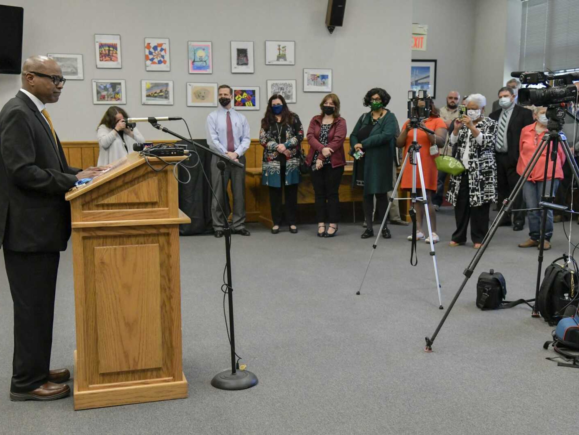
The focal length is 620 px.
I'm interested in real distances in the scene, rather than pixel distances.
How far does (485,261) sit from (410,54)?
12.0 ft

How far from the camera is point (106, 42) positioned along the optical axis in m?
7.03

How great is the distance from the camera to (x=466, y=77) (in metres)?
11.0

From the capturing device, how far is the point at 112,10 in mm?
7042

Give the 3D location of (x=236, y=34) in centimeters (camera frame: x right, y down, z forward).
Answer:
(-64, -218, 741)

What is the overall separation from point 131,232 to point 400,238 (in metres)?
4.41

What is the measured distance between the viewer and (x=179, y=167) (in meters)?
6.05

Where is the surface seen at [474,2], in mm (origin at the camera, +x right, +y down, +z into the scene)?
(3237, -3752, 10869)

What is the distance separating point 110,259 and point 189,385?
2.32 feet

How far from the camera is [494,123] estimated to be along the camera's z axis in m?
5.76

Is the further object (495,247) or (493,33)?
(493,33)

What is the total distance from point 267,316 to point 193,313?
18.4 inches

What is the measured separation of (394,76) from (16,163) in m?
6.32

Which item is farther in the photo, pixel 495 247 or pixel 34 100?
pixel 495 247

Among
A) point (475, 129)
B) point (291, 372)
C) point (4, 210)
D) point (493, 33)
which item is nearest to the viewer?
point (4, 210)

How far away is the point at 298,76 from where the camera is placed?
7631mm

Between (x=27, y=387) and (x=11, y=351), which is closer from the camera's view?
(x=27, y=387)

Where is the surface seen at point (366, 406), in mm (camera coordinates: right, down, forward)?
(317, 778, 2561)

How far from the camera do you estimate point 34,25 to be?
6833 mm

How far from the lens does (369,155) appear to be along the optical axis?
655cm

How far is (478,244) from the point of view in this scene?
5984 mm

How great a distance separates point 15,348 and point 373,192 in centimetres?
449

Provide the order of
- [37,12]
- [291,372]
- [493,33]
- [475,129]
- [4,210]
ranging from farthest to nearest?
[493,33] > [37,12] > [475,129] > [291,372] > [4,210]
